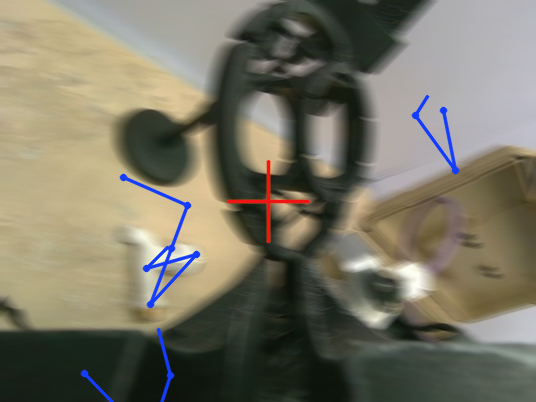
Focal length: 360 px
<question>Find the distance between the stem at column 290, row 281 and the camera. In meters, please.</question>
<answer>0.136</answer>
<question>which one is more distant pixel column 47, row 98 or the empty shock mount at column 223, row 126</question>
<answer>pixel column 47, row 98</answer>
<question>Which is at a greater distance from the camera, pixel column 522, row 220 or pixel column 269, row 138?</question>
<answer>pixel column 269, row 138</answer>
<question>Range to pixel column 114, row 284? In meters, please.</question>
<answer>0.410</answer>
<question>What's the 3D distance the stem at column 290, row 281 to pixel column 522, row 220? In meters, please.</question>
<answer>0.537</answer>
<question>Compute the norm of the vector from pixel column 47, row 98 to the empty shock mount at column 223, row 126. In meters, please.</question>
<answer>0.401</answer>
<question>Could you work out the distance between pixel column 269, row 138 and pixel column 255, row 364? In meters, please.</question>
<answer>0.671</answer>
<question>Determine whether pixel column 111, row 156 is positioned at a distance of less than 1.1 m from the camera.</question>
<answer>Yes</answer>
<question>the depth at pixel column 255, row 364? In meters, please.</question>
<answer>0.095</answer>
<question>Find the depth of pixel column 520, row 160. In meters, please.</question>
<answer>0.398</answer>
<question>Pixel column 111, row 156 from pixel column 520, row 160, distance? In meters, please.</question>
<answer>0.494</answer>
